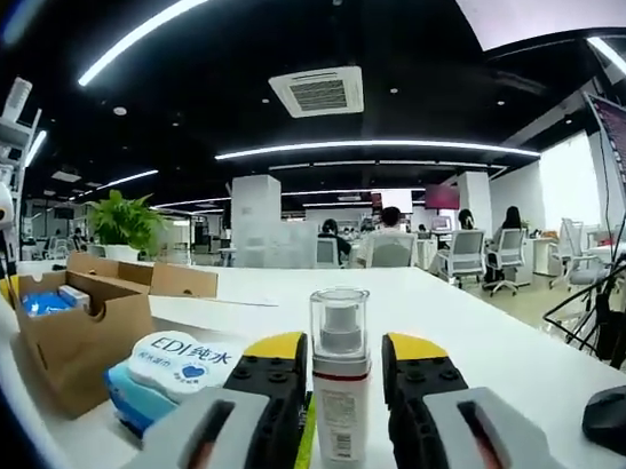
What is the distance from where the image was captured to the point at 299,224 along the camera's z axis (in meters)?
1.261

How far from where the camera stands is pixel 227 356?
14.3 cm

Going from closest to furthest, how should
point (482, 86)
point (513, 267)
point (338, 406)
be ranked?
point (338, 406) → point (482, 86) → point (513, 267)

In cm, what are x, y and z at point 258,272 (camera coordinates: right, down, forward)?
(-23.6, 16.4, 100.8)

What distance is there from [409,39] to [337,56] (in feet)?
2.550

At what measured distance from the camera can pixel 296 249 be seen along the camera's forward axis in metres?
1.223

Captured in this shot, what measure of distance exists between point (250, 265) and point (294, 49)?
211.3 centimetres

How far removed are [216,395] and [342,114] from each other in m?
3.601

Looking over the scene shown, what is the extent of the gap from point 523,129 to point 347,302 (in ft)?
16.179

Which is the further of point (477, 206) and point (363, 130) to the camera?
point (477, 206)

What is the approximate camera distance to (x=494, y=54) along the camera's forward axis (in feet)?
0.911

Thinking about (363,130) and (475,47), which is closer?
(475,47)

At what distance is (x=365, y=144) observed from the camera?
401.2 centimetres

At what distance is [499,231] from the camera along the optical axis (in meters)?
2.628

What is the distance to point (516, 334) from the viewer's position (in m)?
0.217

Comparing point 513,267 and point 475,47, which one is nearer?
point 475,47

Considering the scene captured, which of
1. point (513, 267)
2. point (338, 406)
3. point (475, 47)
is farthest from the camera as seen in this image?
point (513, 267)

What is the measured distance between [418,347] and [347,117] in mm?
3633

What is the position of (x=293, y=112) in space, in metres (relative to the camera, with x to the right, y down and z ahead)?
(-0.278, -1.561, 2.820)

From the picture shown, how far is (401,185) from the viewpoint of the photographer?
5.000m

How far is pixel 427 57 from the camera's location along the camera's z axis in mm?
1842

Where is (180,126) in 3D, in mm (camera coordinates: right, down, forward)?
(-2144, -1662, 3114)

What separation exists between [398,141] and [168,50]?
12.365ft
